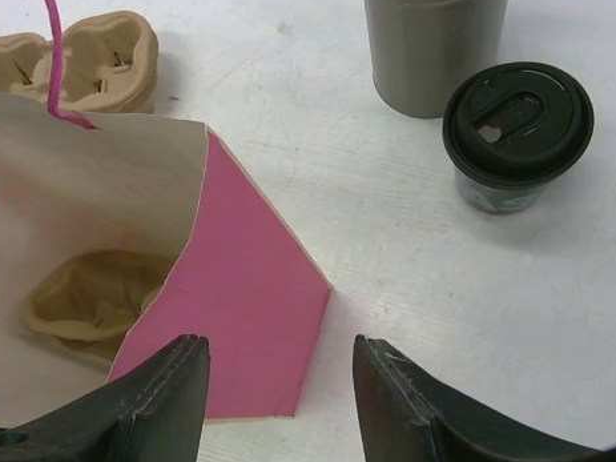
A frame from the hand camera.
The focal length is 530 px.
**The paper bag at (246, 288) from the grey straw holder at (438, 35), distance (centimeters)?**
Roughly 23 centimeters.

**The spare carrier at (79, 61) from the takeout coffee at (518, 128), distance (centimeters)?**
Roughly 41 centimeters.

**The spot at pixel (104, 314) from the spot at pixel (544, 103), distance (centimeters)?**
Roughly 36 centimeters.

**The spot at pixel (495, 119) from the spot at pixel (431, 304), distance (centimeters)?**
Roughly 15 centimeters.

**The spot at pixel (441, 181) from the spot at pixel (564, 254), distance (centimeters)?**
Roughly 11 centimeters.

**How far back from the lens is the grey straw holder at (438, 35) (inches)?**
Roughly 14 inches.

